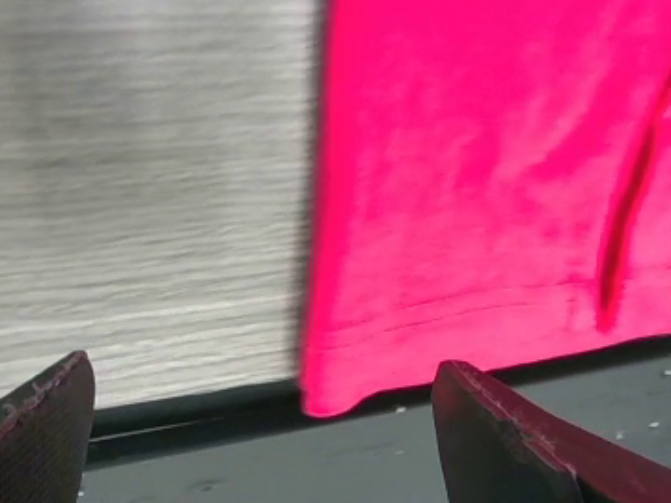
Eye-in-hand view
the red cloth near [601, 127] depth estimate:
21.9 centimetres
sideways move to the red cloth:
9.9 centimetres to the right
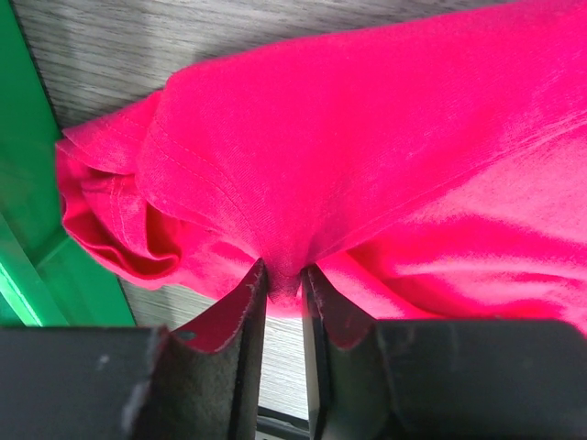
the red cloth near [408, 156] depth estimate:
12.1 centimetres
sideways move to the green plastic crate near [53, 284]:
10.9 centimetres to the left
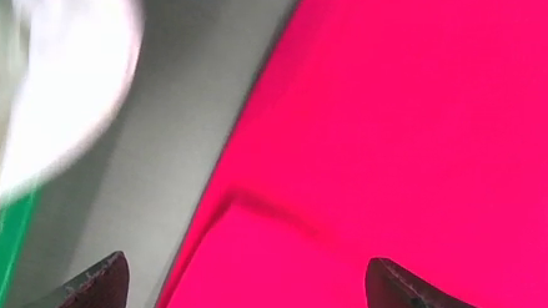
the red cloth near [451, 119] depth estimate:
24.9 centimetres
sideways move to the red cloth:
10.1 centimetres to the right
